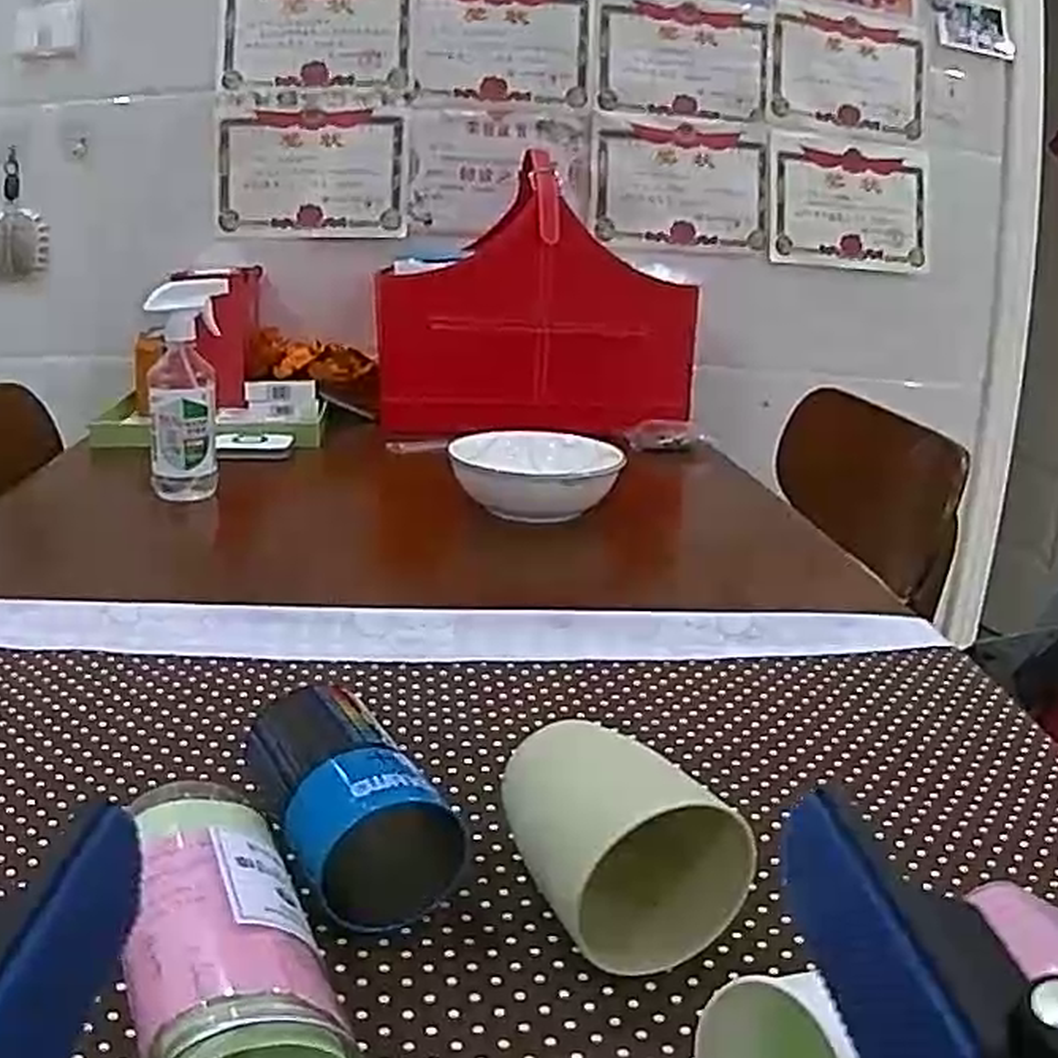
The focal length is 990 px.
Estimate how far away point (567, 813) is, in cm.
36.7
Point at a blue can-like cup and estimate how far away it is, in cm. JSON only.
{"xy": [363, 829], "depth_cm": 36.9}
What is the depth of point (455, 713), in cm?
56.4
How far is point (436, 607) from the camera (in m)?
0.710
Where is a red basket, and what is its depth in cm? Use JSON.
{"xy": [537, 346], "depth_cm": 122.0}
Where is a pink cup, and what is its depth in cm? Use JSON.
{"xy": [1044, 940], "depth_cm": 28.2}
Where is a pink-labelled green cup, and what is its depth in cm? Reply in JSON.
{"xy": [236, 987], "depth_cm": 26.7}
